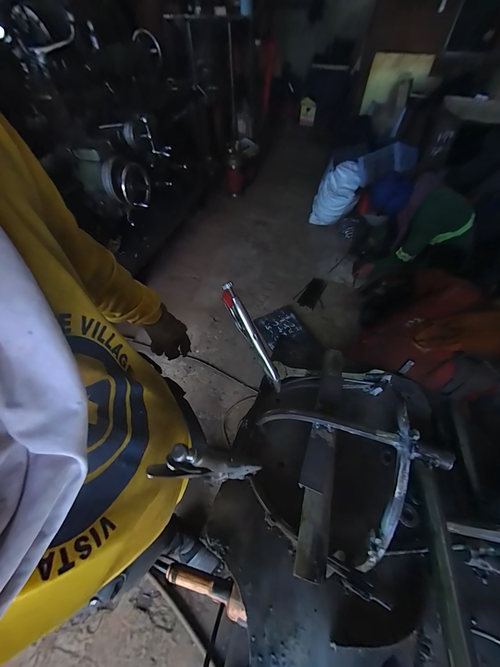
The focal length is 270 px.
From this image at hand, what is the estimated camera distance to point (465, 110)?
1.656m

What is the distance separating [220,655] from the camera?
795 millimetres

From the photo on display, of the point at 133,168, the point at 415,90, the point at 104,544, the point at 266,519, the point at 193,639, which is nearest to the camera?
the point at 104,544

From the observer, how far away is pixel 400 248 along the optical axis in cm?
155.5

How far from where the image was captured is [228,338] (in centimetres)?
159.2

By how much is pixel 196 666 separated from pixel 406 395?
105.4 centimetres

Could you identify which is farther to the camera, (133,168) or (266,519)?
(133,168)

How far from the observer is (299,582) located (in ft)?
0.998

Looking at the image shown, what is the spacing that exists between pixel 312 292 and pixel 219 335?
68.4cm

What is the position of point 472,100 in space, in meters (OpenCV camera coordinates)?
(1.374, -1.441, 1.646)

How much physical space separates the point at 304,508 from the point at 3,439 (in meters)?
0.299

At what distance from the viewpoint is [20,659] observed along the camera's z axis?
0.808 metres

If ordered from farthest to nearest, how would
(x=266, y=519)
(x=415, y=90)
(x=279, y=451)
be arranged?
(x=415, y=90)
(x=279, y=451)
(x=266, y=519)

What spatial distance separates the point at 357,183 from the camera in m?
2.149

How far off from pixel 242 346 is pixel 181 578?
3.687 ft

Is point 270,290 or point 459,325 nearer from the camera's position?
point 459,325

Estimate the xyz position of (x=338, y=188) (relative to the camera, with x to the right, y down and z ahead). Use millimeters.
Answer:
(690, -1137, 2083)

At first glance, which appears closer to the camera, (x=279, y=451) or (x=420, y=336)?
(x=279, y=451)

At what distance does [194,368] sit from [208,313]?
0.379m

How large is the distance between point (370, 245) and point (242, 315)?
176.8cm

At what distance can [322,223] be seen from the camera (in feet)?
7.421

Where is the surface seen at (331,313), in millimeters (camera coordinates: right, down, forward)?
(511, -123, 1657)

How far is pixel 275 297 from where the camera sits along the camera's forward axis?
1.812 meters
